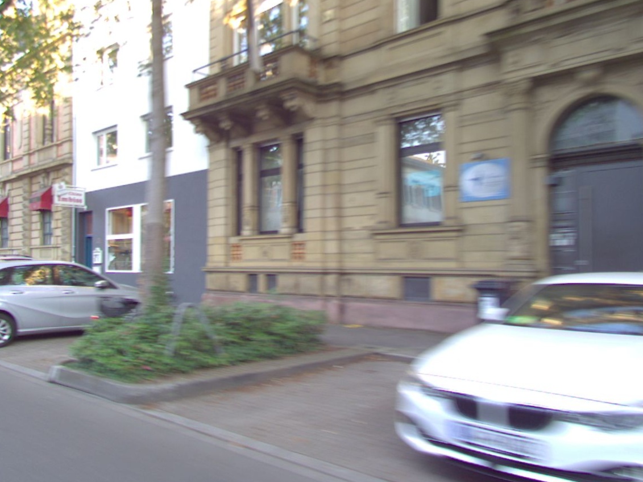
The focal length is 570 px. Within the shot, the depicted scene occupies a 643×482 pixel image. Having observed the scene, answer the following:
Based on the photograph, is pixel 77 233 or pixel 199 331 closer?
pixel 199 331

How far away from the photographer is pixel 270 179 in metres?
14.9

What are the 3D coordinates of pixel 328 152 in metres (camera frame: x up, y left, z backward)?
(1.91, -0.15, -12.63)

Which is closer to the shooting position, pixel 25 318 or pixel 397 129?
pixel 25 318

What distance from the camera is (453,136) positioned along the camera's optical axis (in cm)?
1079

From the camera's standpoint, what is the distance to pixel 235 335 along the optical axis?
797cm

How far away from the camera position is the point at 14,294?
10.1 metres

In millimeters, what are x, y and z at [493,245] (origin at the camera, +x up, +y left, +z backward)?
(-82, -3050, -10325)

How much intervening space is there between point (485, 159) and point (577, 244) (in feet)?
6.97

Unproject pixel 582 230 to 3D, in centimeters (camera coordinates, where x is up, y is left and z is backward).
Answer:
(16, -422, -949)

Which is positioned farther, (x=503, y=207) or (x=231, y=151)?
(x=231, y=151)

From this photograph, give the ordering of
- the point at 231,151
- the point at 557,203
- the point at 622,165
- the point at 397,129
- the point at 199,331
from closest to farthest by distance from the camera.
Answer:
the point at 199,331 < the point at 622,165 < the point at 557,203 < the point at 397,129 < the point at 231,151

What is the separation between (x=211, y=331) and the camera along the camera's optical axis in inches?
279

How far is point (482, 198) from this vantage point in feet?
34.3

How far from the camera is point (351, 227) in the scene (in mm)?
12365

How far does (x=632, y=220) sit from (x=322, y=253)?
19.6ft

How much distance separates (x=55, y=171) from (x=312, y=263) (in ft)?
46.7

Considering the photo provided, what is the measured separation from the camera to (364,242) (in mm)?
12151

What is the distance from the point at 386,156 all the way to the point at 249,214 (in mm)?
4208

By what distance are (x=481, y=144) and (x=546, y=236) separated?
201cm

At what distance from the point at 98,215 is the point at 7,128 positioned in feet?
34.7

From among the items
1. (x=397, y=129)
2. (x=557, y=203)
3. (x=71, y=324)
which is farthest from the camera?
(x=397, y=129)

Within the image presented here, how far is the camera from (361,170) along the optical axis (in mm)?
12219
